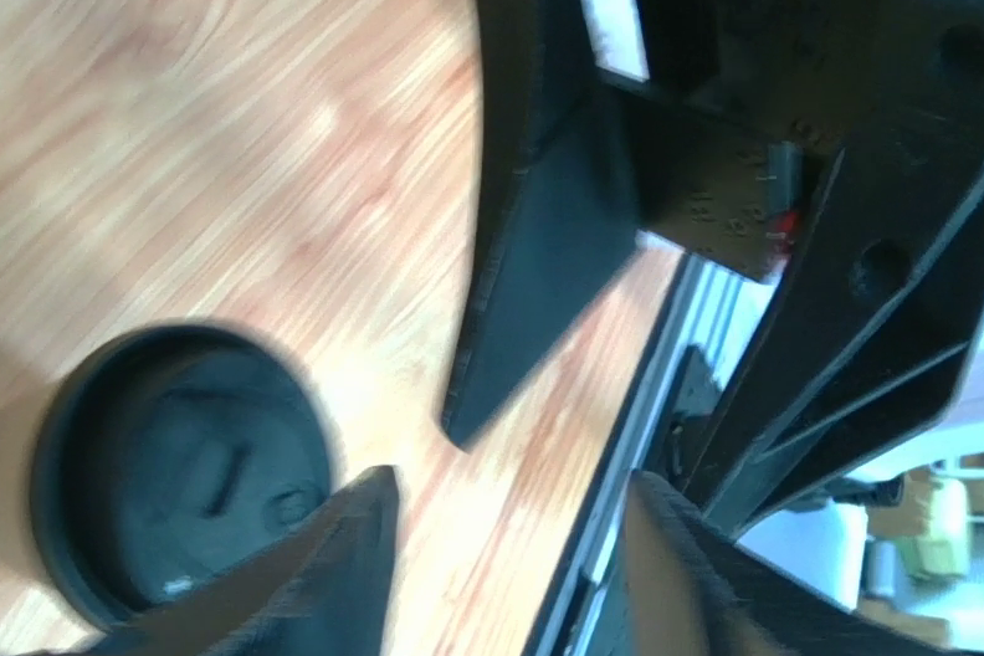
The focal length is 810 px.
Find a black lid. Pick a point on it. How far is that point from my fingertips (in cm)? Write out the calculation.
Where the fingertips would meet: at (510, 492), depth ~ 14.9 cm
Black lid: at (180, 478), depth ~ 19.7 cm
Forward = object depth - fingertip depth = 19.7 - 14.9 = 4.8 cm
Right of the fingertips ~ -8.1 cm
Down from the fingertips ~ 0.3 cm
Total distance = sqrt(forward**2 + right**2 + down**2) = sqrt(4.8**2 + (-8.1)**2 + 0.3**2) = 9.4 cm
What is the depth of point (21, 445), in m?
0.194
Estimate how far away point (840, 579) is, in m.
1.015
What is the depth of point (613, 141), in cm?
18.5
